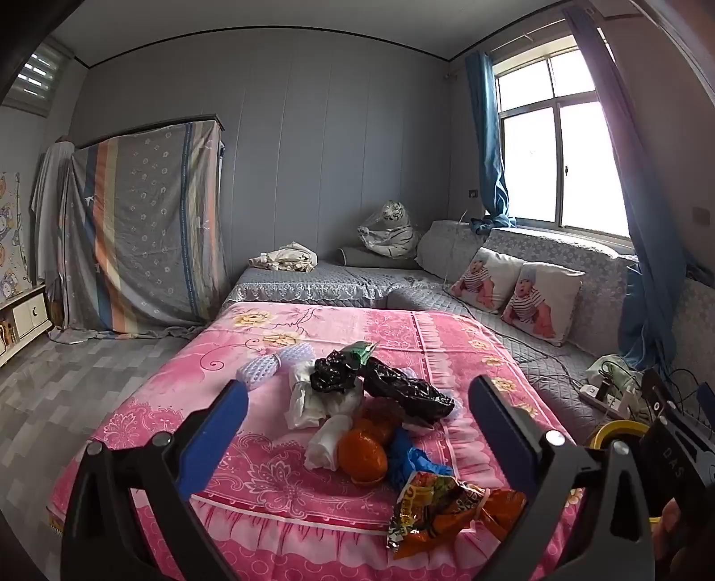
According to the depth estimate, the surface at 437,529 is seventeen centimetres from the camera.
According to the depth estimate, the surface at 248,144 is two hundred three centimetres from the camera.
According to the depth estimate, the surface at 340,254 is two hundred fifty-four centimetres from the camera.
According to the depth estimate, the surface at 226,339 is fifty-seven centimetres from the camera.
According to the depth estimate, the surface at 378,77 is two hundred eleven centimetres from the camera.
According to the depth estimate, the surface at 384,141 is two hundred thirty-six centimetres from the camera.
